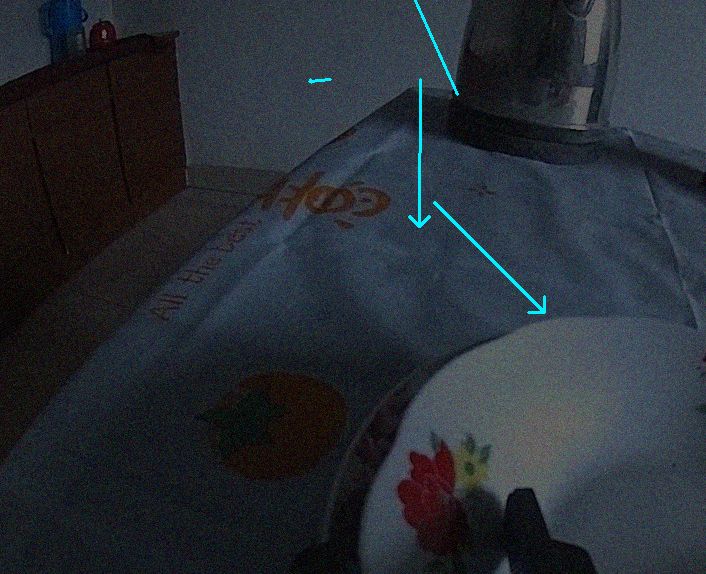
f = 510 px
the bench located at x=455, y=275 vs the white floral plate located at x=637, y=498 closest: The white floral plate.
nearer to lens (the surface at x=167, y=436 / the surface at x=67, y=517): The surface at x=67, y=517.
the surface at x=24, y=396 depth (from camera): 131 centimeters.
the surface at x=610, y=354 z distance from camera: 15 centimeters.
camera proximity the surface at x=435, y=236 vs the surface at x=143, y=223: The surface at x=435, y=236.
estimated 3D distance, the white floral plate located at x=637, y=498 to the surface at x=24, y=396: 165 centimeters.
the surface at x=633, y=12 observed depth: 129 centimeters.
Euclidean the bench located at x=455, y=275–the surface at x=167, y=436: 17 centimeters.
